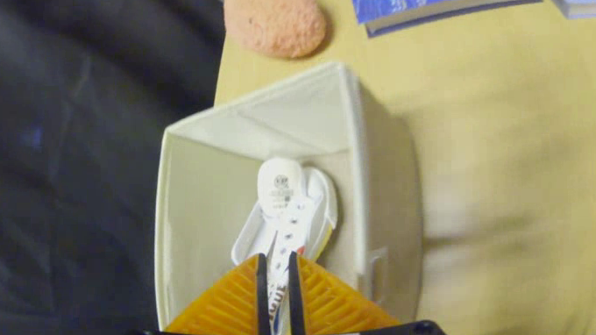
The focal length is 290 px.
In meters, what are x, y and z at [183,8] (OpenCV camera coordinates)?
(-0.273, -0.443, 0.557)

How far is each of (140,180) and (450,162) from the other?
0.545 meters

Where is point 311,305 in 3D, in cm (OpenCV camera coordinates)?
(0.6, 6.1, 9.9)

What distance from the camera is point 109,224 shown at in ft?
1.529

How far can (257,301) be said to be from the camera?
0.101 meters

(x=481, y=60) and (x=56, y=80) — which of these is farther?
(x=56, y=80)

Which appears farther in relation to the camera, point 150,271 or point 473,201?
point 150,271

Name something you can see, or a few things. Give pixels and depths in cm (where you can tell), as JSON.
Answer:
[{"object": "white fabric storage box", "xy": [359, 123]}, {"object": "orange-pink oval sponge", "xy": [274, 17], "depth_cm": 36.4}, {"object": "yellow wooden table", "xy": [523, 174], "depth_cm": 22.5}, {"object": "white lace-up shoe", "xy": [288, 204]}]

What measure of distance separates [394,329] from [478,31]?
366mm

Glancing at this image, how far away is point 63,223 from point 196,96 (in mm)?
436

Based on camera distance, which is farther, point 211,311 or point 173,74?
point 173,74

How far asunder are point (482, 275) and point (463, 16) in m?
0.351

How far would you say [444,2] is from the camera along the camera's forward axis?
267 millimetres

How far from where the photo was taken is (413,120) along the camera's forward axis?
30.7 centimetres

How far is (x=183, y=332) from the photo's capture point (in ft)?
0.249

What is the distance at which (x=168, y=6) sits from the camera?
52.5 cm

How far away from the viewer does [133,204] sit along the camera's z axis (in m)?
0.510

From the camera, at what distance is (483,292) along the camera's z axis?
232 mm
